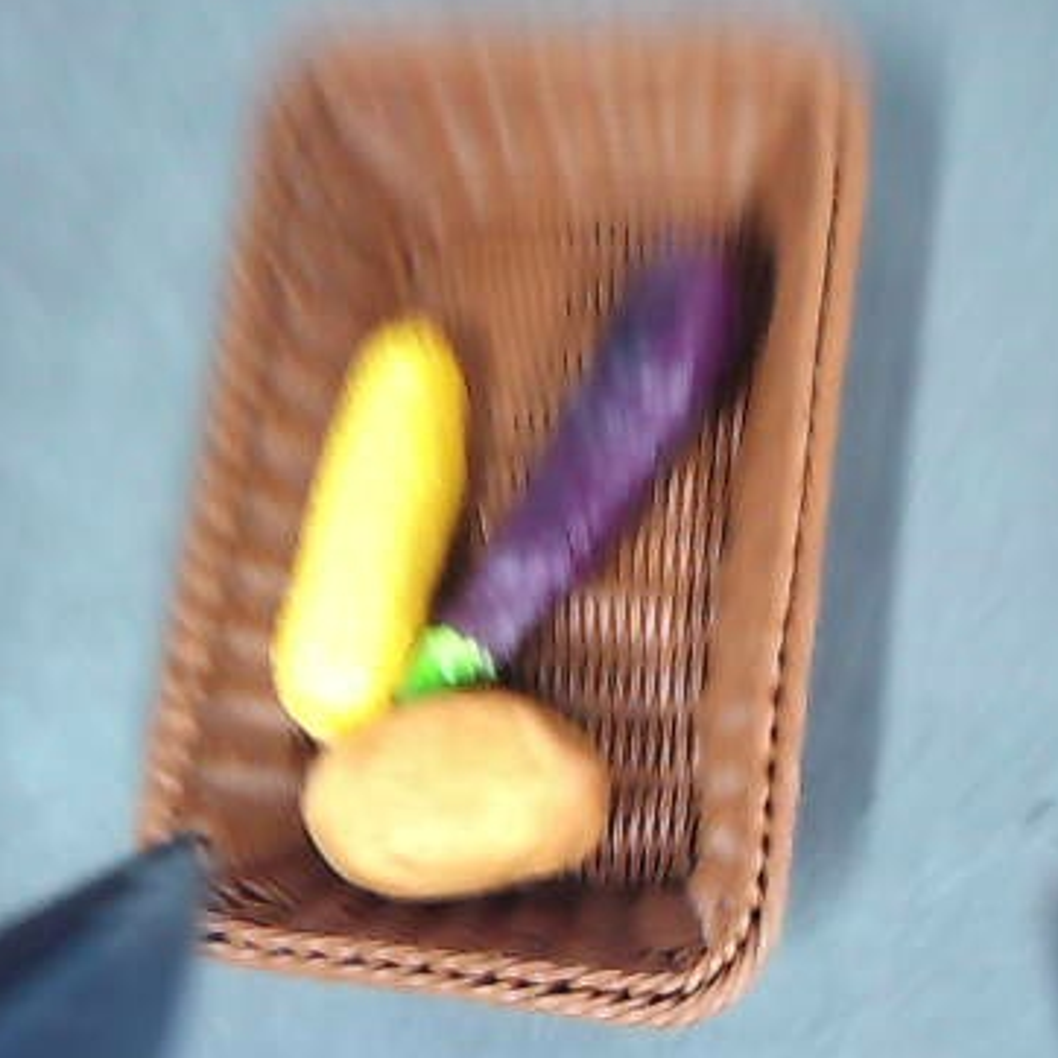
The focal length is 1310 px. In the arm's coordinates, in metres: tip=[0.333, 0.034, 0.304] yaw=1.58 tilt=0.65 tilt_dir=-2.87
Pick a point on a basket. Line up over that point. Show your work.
Basket: at (545, 182)
Spot straight below the gripper: (819, 928)
Offset right in the picture: about -0.086 m
Offset up in the picture: about 0.247 m
Picture right, in the arm's axes = (cos(yaw), sin(yaw)) = (cos(1.58), sin(1.58)) = (-0.009, 1.000)
Picture up, in the arm's axes = (-sin(yaw), cos(yaw)) = (-1.000, -0.009)
Move = offset right * picture right + offset up * picture up = -0.086 * (-0.009, 1.000) + 0.247 * (-1.000, -0.009) = (-0.246, -0.088) m
Goal = tip + move = (0.333, 0.034) + (-0.246, -0.088) = (0.087, -0.054) m
Length of the move = sqrt((-0.246)^2 + (-0.088)^2) = 0.261 m
Already lined up (within 0.02 m)? 0.261 >= 0.02, so no
